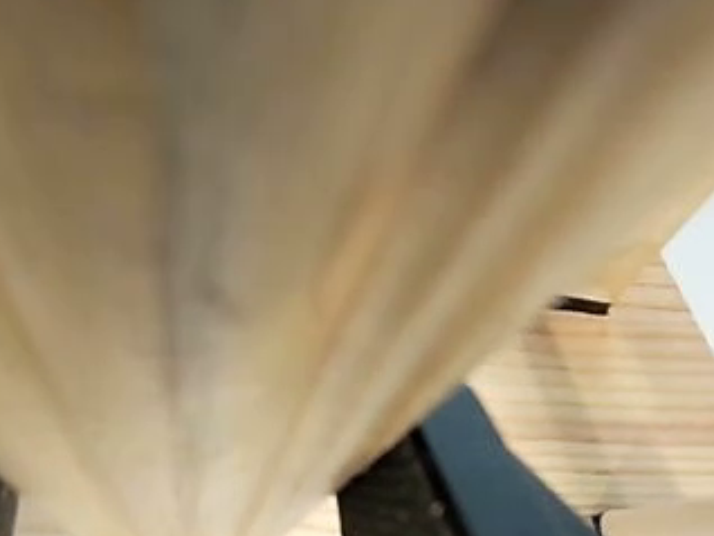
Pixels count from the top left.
> Let me know the depth of the spot at pixel (243, 516). Report lengths in cm. Answer in a sentence.
It's roughly 8.2cm from the lens.
> checking depth order, the spot at pixel (553, 337) or the spot at pixel (156, 250) nearer the camera? Answer in a sentence.
The spot at pixel (156, 250) is closer.
> Where along the depth axis is the spot at pixel (10, 21), counting from the camera? Report lengths in cm. Answer in a sentence.
I'd say 4.3cm.
> which one is more distant the spot at pixel (676, 330) or the spot at pixel (115, 189)
Tell me briefly.
Looks like the spot at pixel (676, 330).
> Estimate the camera's range to the spot at pixel (641, 478). Report lengths in cm. Tell me briefly.
21.9cm.
